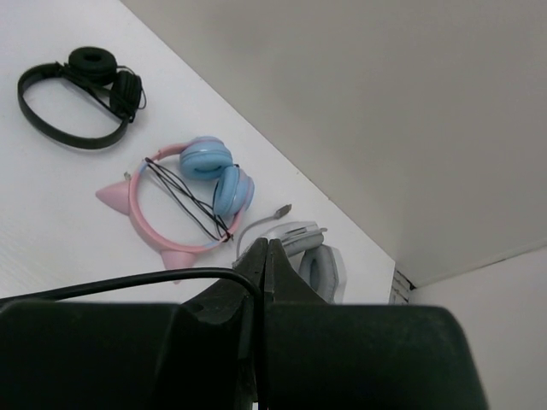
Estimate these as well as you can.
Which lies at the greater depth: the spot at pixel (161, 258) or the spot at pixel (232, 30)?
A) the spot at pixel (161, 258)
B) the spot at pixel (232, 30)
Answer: B) the spot at pixel (232, 30)
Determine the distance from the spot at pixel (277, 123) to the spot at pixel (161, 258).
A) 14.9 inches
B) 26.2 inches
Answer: A) 14.9 inches
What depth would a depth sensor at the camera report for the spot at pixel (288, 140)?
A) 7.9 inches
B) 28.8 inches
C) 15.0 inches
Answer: B) 28.8 inches
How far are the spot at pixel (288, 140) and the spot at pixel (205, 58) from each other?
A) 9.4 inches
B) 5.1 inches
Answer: A) 9.4 inches
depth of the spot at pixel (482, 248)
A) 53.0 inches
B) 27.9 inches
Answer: B) 27.9 inches
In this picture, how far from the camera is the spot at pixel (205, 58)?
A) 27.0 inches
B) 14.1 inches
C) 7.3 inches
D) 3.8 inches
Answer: A) 27.0 inches
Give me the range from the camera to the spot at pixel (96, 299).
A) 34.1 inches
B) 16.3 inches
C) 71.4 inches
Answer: B) 16.3 inches
